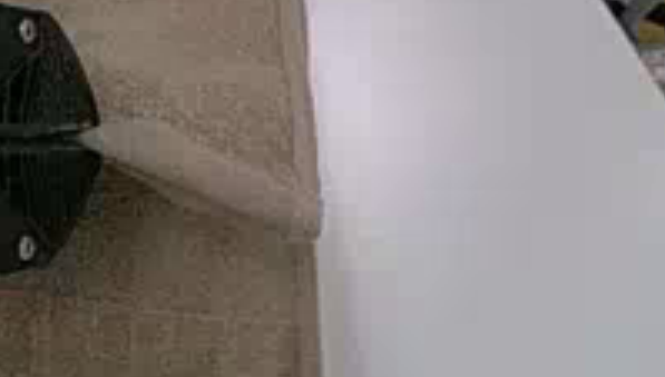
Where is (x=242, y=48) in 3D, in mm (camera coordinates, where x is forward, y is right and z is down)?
(323, -40, -63)

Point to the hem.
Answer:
(302, 71)

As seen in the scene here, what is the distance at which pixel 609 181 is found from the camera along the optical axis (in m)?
0.455

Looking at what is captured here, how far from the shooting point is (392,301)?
325 millimetres

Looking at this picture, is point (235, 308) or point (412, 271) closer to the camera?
point (235, 308)

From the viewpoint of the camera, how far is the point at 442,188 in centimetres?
38.0

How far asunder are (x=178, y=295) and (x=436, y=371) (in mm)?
123

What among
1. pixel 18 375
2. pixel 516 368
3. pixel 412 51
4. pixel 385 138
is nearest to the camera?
pixel 18 375

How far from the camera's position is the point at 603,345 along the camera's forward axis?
1.225ft

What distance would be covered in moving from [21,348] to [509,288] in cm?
23.1

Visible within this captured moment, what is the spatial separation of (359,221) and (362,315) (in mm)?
47

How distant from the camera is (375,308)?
319 mm

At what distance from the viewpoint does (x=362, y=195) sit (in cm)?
35.1

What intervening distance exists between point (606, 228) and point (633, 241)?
2.0 cm

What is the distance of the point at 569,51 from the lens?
51.9 cm

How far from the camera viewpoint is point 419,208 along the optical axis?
364 millimetres

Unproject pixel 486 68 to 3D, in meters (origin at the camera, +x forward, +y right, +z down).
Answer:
(0.458, 0.098, -0.077)

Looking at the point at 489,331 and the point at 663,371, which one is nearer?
the point at 489,331
